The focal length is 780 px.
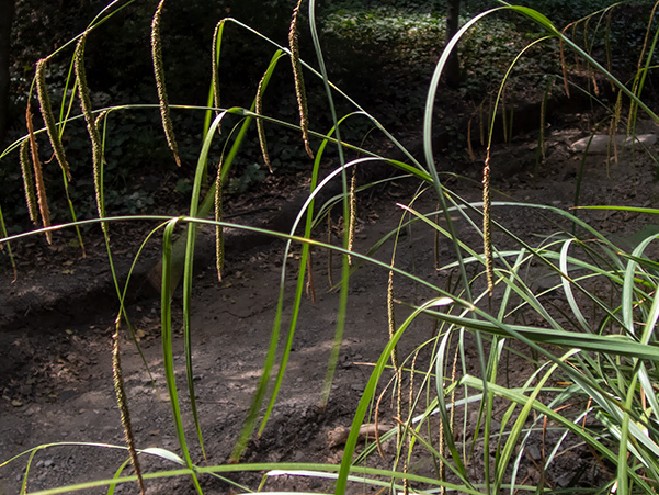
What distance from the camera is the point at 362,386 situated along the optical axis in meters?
3.64

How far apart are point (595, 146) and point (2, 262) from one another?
15.3ft

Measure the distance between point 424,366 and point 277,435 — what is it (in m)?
0.71

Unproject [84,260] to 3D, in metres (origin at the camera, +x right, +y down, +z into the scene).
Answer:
(-1.55, 0.08, 5.01)

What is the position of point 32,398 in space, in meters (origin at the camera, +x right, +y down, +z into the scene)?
(-1.52, 0.77, 4.10)

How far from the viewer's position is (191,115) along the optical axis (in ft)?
20.8

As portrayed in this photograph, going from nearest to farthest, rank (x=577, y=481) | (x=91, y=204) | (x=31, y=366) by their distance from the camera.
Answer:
(x=577, y=481) → (x=31, y=366) → (x=91, y=204)

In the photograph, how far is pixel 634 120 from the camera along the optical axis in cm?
149

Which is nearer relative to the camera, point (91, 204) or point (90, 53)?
point (91, 204)

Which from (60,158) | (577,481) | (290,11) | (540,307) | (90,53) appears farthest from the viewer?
(290,11)

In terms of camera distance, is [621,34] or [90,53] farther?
[621,34]

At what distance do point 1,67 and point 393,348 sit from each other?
523cm

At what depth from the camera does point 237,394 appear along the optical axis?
3890 mm

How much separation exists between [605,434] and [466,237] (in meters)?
3.24

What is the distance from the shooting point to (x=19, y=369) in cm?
423

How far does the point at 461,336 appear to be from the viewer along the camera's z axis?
137cm

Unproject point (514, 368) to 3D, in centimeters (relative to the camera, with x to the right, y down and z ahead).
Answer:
(65, 42, 276)

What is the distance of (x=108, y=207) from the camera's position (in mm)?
5696

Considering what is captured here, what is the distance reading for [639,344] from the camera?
836mm

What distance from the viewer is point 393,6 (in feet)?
30.3

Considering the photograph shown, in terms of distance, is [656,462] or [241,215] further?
[241,215]

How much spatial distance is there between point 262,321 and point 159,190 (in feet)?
5.19

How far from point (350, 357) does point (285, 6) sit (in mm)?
4609
